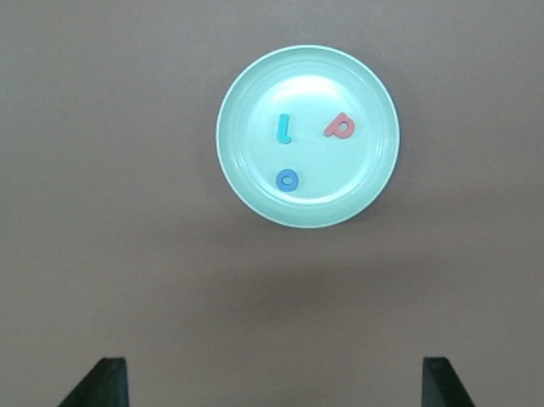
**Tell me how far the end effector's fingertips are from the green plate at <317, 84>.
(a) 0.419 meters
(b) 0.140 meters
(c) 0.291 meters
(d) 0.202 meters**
(a) 0.419 meters

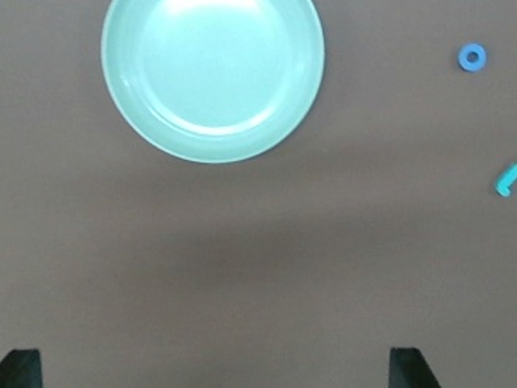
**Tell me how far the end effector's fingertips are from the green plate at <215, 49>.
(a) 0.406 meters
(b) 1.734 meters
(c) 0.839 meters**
(a) 0.406 meters

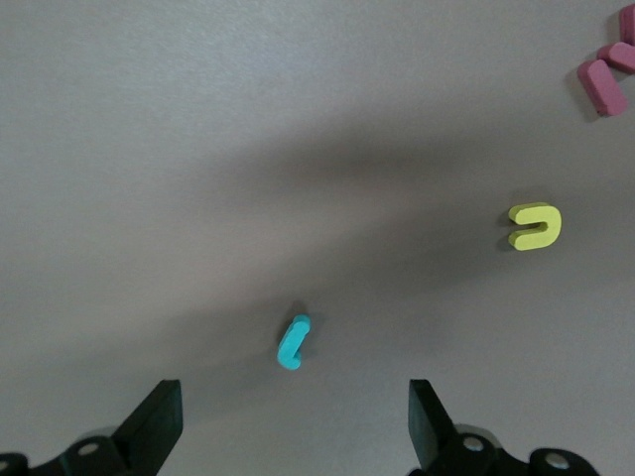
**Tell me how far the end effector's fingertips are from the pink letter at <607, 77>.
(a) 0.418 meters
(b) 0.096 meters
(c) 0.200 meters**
(c) 0.200 meters

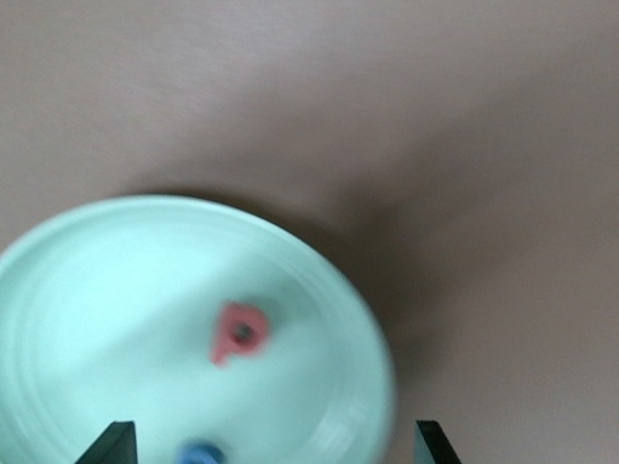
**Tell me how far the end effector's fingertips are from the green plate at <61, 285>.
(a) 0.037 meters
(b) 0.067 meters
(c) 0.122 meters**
(c) 0.122 meters

